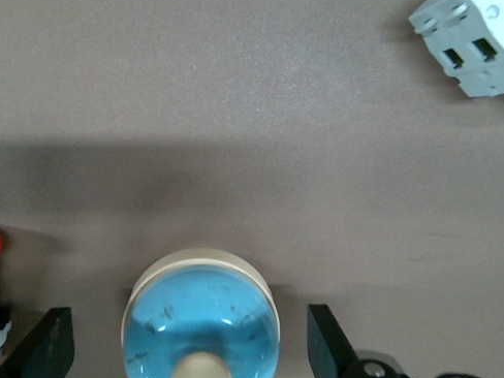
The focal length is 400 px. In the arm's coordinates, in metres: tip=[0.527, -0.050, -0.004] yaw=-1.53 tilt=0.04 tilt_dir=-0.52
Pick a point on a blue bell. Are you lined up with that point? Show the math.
Blue bell: at (200, 340)
Where the gripper would land: (189, 313)
Error right in the image ≈ 0.004 m
Error up in the image ≈ 0.005 m, after correcting for the viewing angle (in raw pixels, the point is below the landing spot)
Image right, in the arm's axes = (cos(yaw), sin(yaw)) = (cos(-1.53), sin(-1.53)) = (0.041, -0.999)
Image up, in the arm's axes = (-sin(yaw), cos(yaw)) = (0.999, 0.041)
Move = error right × image right + error up × image up = 0.004 × (0.041, -0.999) + 0.005 × (0.999, 0.041) = (0.005, -0.004) m
Target = tip + move = (0.527, -0.050) + (0.005, -0.004) = (0.532, -0.054) m
Length of the move = √(0.005² + (-0.004)²) = 0.006 m
Lined up (within 0.02 m)? 0.006 < 0.02, so yes
